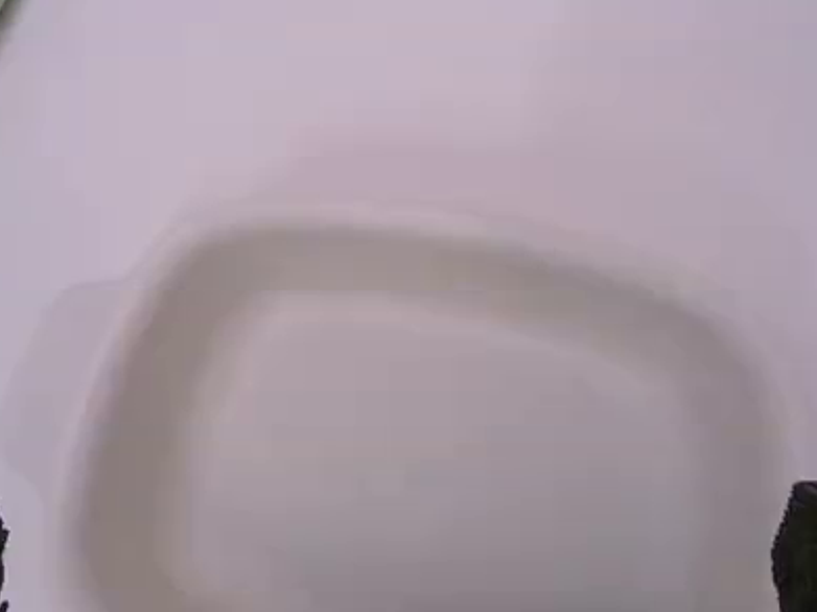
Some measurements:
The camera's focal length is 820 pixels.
the white dish seen at (429, 435) along-axis offset from the gripper tips - 0.130 m
fingertip-to-white dish seen at (429, 435) lateral offset - Right: 0.011 m
